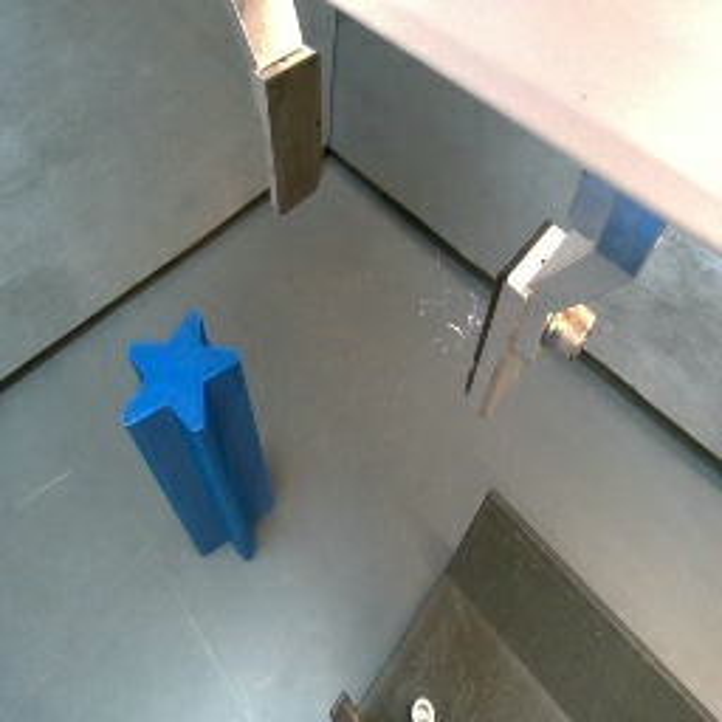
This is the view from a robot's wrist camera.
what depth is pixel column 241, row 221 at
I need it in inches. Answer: It's 14.0 in away.
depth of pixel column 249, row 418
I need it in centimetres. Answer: Around 20.1 cm.
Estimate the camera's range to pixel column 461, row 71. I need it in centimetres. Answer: Roughly 7.7 cm from the viewpoint.
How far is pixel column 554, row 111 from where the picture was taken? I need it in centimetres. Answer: Looks like 6.8 cm.
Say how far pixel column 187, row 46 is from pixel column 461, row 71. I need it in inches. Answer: About 12.2 in, straight-line.
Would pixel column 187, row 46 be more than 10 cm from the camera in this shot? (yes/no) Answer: yes
